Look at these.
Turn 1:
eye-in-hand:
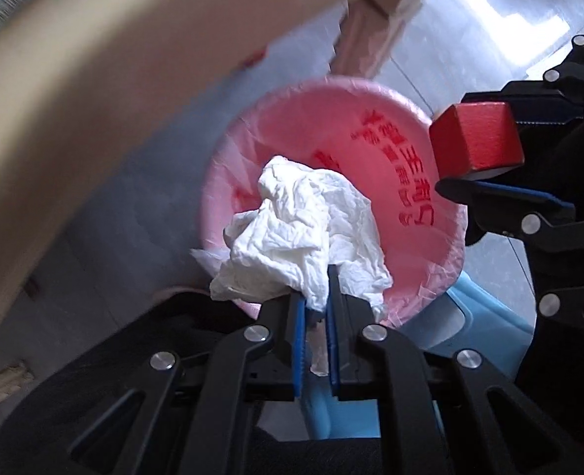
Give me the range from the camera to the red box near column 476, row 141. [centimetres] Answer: 9.6 cm
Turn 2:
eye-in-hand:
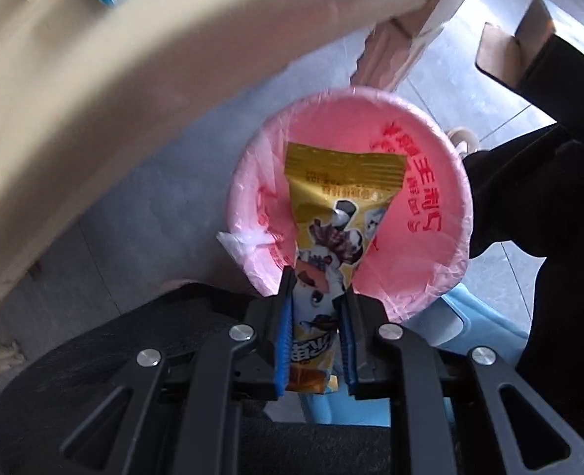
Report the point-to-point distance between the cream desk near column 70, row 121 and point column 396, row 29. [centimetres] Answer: 35.4 cm
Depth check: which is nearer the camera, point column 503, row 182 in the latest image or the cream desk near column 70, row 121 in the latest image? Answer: The cream desk near column 70, row 121 in the latest image
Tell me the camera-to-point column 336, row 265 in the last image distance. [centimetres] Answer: 9.6 cm
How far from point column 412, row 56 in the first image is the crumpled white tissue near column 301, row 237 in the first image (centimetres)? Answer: 61.2 cm
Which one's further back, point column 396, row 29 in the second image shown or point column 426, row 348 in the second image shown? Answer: Point column 396, row 29 in the second image shown
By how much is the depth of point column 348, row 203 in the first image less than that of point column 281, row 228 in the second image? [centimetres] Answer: 31.5 cm
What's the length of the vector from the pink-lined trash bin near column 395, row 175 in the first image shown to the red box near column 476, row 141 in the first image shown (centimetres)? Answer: 29.7 cm
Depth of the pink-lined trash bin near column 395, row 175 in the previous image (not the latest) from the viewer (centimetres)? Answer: 38.2 cm
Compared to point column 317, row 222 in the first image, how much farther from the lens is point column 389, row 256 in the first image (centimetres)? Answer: 27.0 cm
